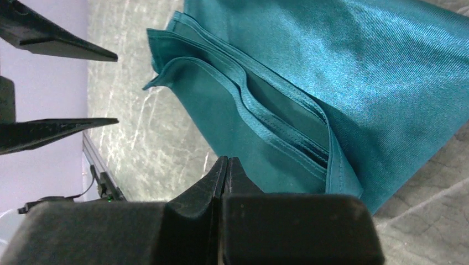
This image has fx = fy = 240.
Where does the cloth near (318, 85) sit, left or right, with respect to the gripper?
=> Right, as far as I can tell.
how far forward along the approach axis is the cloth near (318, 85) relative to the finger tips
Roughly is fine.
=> That'd be 4 centimetres.
